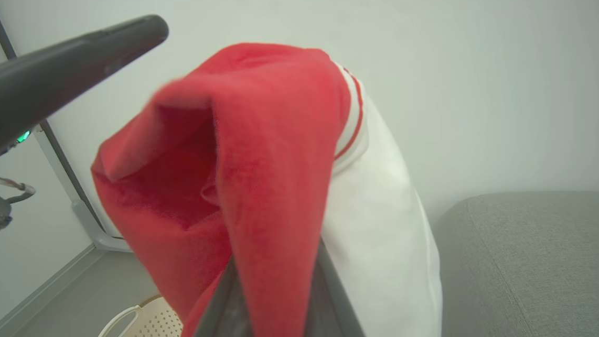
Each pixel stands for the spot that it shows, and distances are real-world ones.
What is the distance between point (92,99) and point (539,280), measured point to point?
Answer: approx. 0.946 m
What is the distance between point (15,84) and point (550,258), measured point to point?
Answer: approx. 0.457 m
What is the distance between point (33,112) and point (530,81), measured point to point?
Answer: approx. 0.578 m
